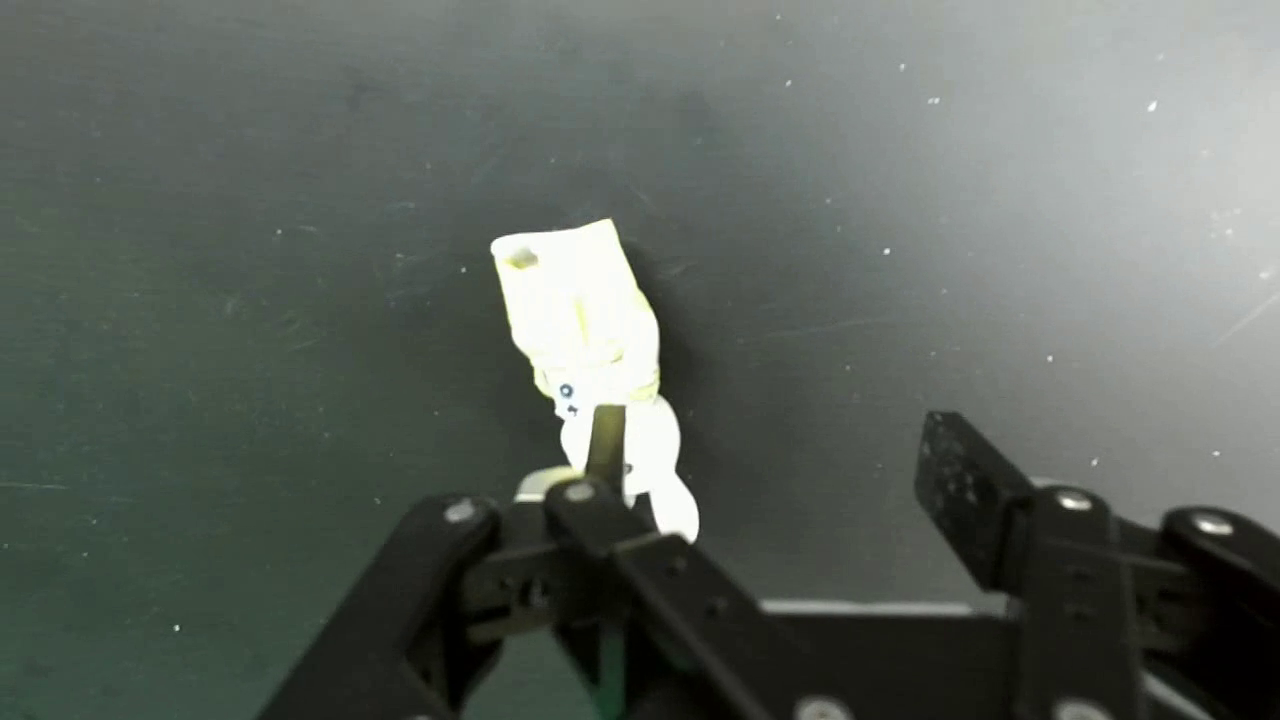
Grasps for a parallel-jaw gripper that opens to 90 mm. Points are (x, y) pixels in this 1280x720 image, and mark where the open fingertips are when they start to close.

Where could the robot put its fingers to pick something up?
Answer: [[492, 324], [690, 272]]

